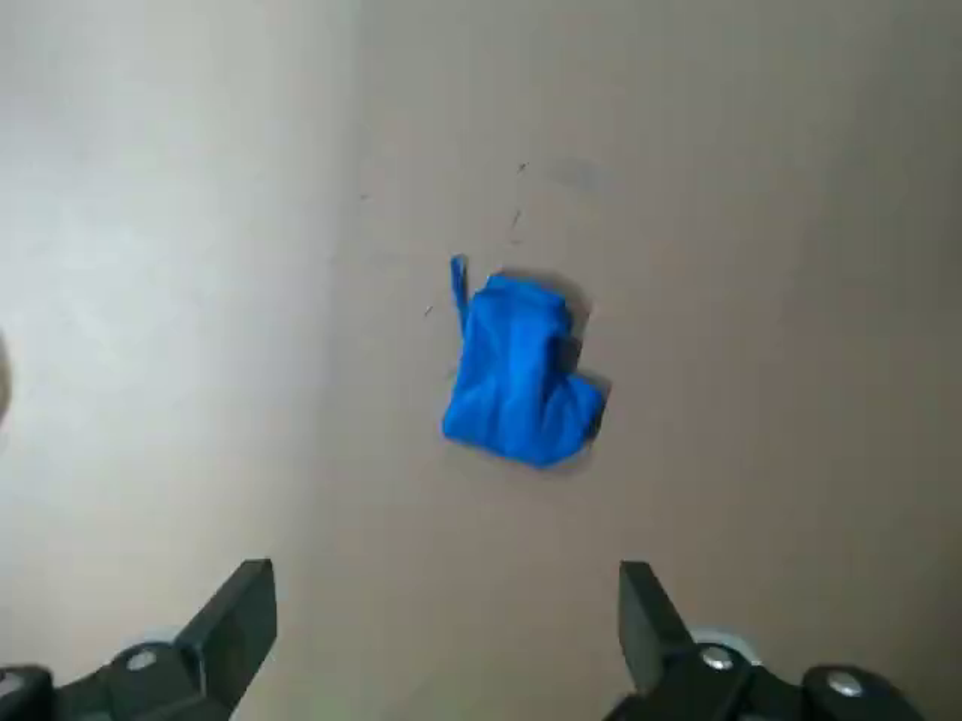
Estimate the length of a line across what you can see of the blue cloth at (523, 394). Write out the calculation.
Physical span ≈ 14.8 cm
Edge pixels: (520, 461), (530, 281)
Span in pixels = √((530 - 520)² + (461 - 281)²) = 180 px
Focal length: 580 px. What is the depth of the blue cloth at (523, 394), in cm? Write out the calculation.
Depth = focal length × physical span / span in pixels = 580 × 14.8 / 180 = 47.7 cm
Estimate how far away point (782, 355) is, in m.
0.483
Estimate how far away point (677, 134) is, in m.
0.434
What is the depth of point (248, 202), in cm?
44.3
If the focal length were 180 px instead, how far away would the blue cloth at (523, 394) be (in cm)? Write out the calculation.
Depth = focal length × physical span / span in pixels = 180 × 14.8 / 180 = 14.8 cm
